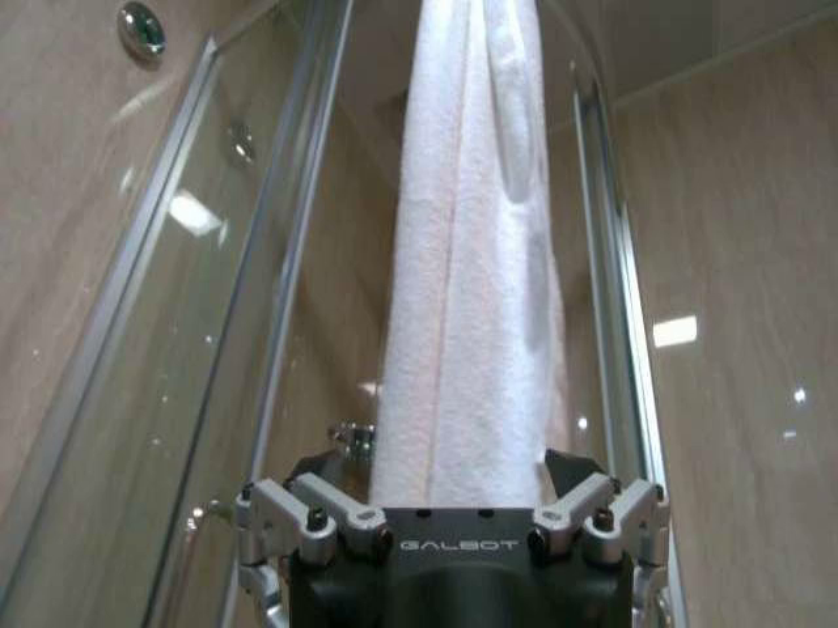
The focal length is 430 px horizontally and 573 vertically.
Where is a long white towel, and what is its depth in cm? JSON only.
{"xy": [473, 391], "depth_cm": 39.5}
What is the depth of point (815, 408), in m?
0.93
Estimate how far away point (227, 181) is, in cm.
101.4
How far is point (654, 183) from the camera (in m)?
1.32
